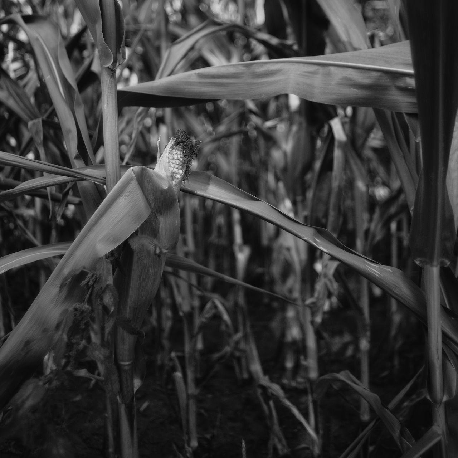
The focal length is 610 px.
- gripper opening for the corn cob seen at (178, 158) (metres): 0.04
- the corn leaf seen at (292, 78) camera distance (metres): 0.83
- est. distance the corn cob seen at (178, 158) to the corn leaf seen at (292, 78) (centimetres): 21
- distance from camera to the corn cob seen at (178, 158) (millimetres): 740
